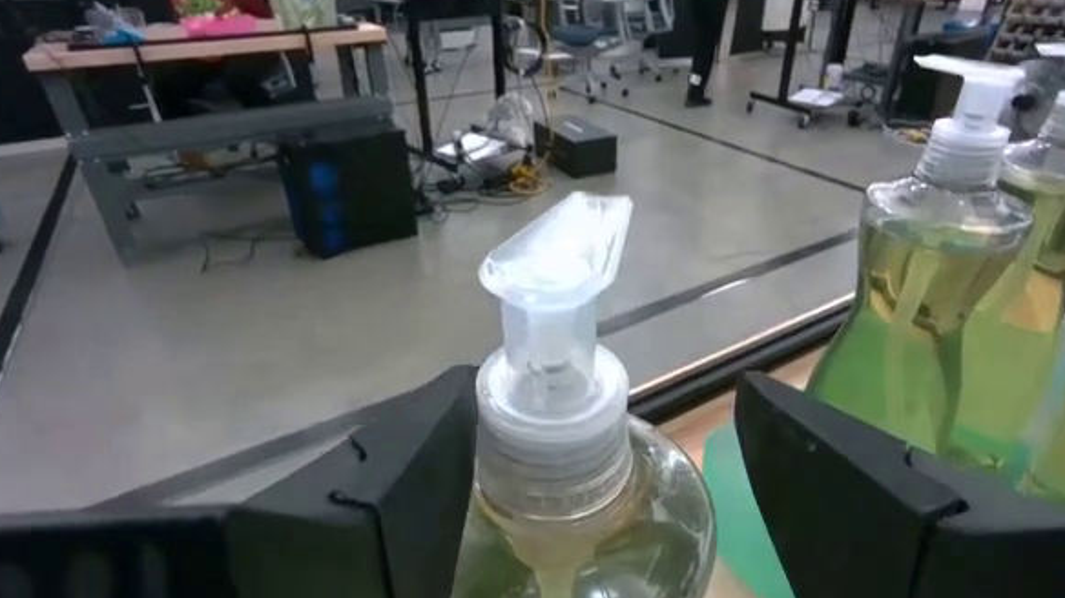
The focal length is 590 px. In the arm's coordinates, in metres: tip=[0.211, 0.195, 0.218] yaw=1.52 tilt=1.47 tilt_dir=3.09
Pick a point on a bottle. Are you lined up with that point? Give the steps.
Bottle: pixel (943, 225)
Going straight down, the gripper lands at: (616, 395)
Offset right in the picture ≈ 0.144 m
Offset up in the picture ≈ 0.136 m
Picture right, in the arm's axes = (cos(yaw), sin(yaw)) = (cos(1.52), sin(1.52)) = (0.051, 0.999)
Picture up, in the arm's axes = (-sin(yaw), cos(yaw)) = (-0.999, 0.051)
Move = offset right · picture right + offset up · picture up = 0.144 · (0.051, 0.999) + 0.136 · (-0.999, 0.051) = (-0.129, 0.151) m
Goal = tip + move = (0.211, 0.195) + (-0.129, 0.151) = (0.082, 0.346) m
Length of the move = √((-0.129)² + 0.151²) = 0.199 m
Lined up (within 0.02 m)? 0.199 ≥ 0.02, so no
